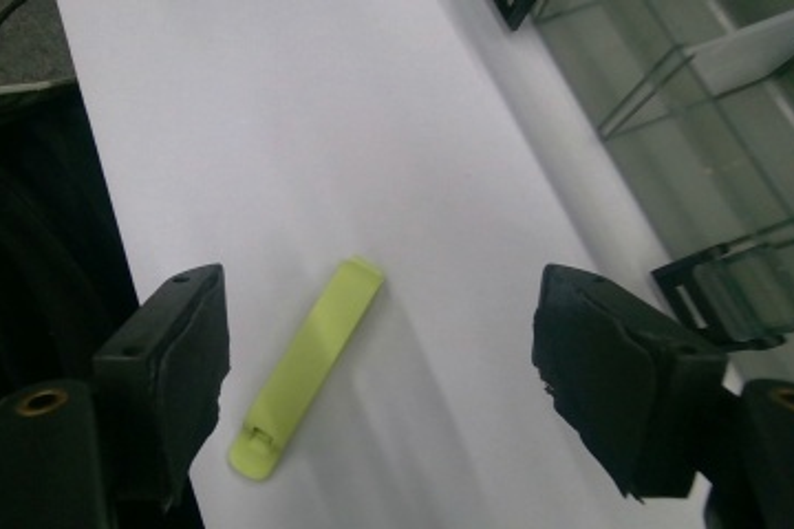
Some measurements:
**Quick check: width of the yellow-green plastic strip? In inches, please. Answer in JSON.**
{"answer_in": 0.5}

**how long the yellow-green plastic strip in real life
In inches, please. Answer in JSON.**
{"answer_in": 2.7}

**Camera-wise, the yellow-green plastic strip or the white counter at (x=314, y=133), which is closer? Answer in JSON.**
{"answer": "yellow-green plastic strip"}

